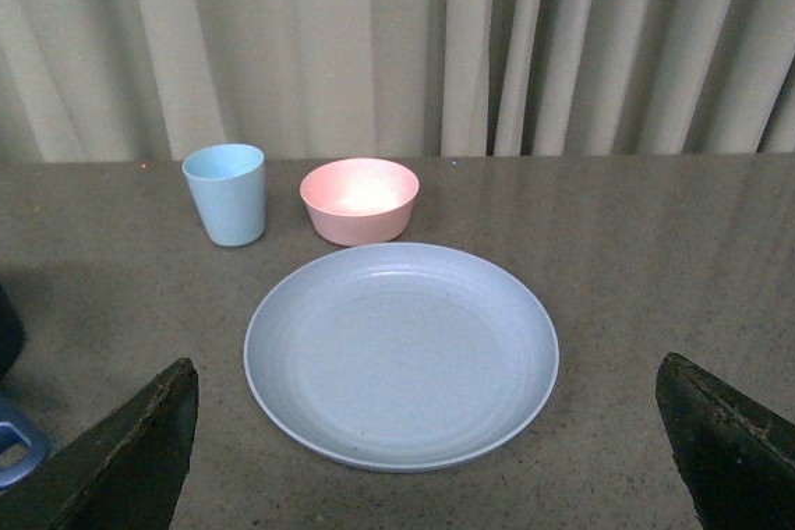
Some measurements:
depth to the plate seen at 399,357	42 centimetres
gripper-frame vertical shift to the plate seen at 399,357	down: 21 centimetres
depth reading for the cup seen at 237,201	52 centimetres
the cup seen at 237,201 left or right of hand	left
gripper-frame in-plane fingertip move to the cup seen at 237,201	left: 14 centimetres, down: 15 centimetres
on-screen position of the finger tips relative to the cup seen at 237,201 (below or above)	below
